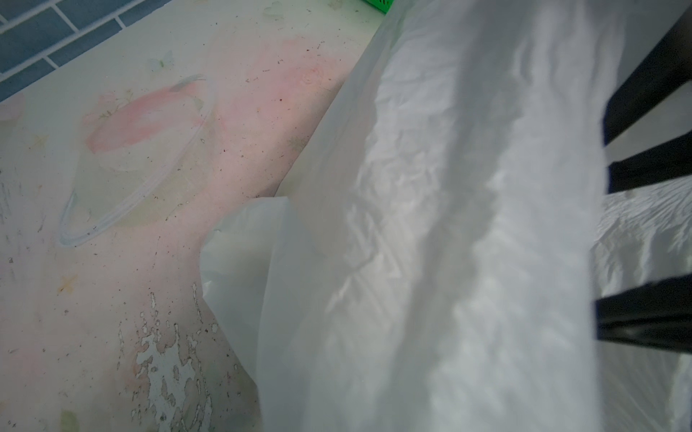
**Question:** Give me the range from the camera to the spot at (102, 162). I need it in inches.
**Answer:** 12.5 in

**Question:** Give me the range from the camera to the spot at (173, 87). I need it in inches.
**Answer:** 13.9 in

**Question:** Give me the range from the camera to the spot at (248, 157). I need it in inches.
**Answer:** 12.2 in

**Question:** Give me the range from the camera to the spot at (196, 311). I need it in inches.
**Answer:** 10.0 in

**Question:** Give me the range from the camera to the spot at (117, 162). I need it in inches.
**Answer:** 12.5 in

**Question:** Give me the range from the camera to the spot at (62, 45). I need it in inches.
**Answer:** 15.2 in

